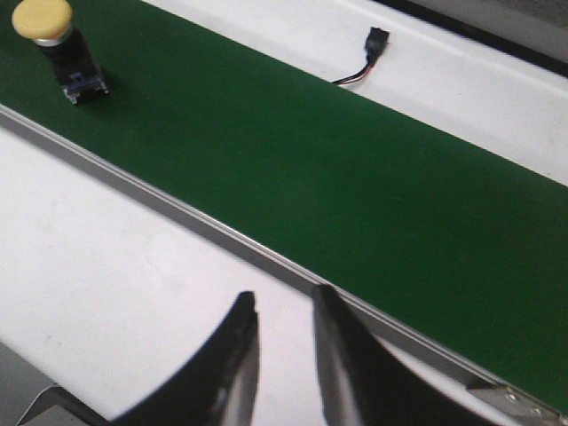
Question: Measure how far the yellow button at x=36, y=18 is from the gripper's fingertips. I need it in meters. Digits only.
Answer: 0.250

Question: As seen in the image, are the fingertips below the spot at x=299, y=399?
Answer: no

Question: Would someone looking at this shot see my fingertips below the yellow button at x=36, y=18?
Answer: yes

